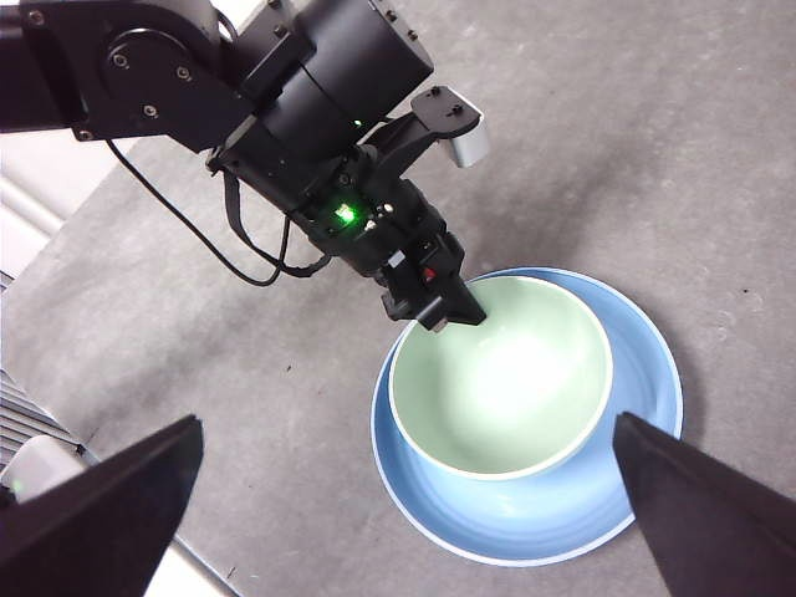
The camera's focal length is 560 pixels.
To bring the tool in line with the green bowl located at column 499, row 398, nudge it right.
Moving straight along its axis, the tool tip reaches the level of the green bowl after 22.0cm.
